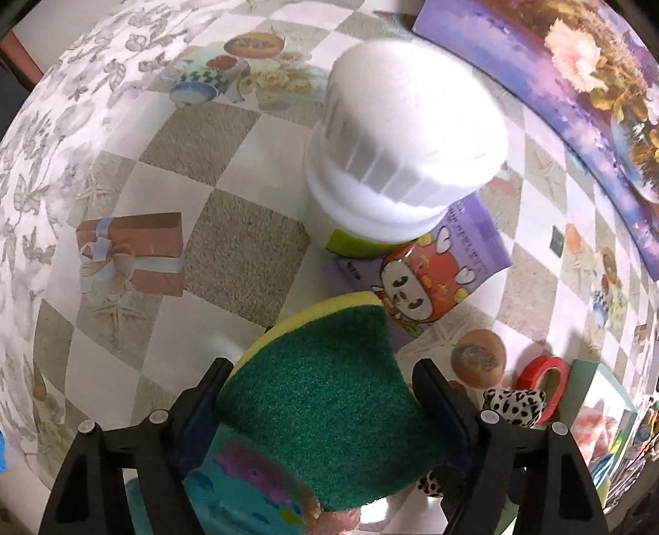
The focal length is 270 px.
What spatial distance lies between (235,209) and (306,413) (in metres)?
0.11

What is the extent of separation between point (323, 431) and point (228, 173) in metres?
0.14

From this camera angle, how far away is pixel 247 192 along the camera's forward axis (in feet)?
0.48

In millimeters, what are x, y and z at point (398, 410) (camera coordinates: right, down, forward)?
(28, 56, 94)

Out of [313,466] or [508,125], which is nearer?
[313,466]

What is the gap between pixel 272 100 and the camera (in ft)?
0.52

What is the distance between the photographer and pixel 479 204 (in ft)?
0.41

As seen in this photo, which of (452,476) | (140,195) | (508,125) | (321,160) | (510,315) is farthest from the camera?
(508,125)

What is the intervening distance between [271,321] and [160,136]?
0.486 feet

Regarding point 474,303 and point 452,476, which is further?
point 474,303

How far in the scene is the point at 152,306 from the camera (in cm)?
13.2

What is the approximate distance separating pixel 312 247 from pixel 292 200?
2.9 centimetres

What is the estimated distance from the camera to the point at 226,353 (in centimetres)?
13.5

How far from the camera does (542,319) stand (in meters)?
0.16

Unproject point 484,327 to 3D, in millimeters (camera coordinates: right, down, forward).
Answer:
(104, 38, 156)

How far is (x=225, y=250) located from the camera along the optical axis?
0.466 ft

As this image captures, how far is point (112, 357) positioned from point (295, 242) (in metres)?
0.14

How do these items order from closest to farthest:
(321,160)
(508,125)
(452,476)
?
(321,160)
(452,476)
(508,125)

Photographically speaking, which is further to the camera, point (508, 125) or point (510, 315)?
point (508, 125)

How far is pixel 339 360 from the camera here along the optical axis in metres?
0.09

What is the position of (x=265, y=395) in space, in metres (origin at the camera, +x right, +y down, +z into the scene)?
(-0.023, 0.046, 0.088)

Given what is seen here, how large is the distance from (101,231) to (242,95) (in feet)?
0.44

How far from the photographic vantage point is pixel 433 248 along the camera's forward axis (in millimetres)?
111
